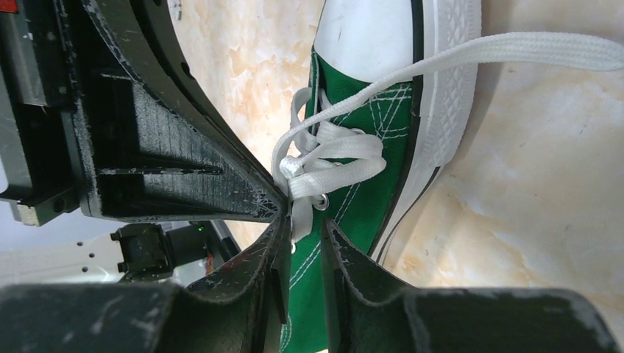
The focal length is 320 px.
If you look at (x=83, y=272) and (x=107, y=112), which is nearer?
(x=107, y=112)

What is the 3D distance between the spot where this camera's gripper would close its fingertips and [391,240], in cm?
7.0

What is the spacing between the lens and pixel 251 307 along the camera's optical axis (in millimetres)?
65

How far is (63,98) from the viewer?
11.3 cm

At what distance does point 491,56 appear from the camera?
107 millimetres

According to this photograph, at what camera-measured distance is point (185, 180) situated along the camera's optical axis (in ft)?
0.47

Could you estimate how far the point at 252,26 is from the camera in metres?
0.29

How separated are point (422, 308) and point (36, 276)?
48.1 cm

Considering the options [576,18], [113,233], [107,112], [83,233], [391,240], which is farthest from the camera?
[83,233]

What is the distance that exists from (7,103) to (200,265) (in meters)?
0.50

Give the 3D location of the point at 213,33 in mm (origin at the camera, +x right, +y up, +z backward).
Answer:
(-115, 170, -370)

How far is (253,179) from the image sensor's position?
0.465 feet

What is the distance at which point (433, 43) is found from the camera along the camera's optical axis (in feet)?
0.37

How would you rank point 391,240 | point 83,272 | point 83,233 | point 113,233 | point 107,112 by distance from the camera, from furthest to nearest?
point 83,233
point 113,233
point 83,272
point 391,240
point 107,112

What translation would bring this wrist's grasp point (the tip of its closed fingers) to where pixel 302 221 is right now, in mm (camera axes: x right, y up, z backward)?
(-1, 0, -2)

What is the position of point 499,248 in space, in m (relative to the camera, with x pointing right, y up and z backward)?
(0.083, -0.031, -0.139)

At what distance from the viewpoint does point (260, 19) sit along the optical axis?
272mm

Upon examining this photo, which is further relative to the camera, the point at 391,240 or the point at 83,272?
the point at 83,272

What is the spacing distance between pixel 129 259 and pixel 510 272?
466mm

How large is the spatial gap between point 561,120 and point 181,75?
0.15 metres

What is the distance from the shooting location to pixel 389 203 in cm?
14.9

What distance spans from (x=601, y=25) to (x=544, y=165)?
0.156ft

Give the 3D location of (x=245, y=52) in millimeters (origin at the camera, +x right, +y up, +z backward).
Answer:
(-65, 123, -310)

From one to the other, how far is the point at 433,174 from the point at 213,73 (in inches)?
13.04

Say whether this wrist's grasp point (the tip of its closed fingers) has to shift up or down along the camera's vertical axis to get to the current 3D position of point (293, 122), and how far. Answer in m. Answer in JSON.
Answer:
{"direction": "up", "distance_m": 0.048}

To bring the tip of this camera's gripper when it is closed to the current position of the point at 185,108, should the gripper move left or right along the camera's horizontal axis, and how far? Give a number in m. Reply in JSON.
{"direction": "left", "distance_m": 0.048}

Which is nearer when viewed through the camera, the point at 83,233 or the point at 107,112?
the point at 107,112
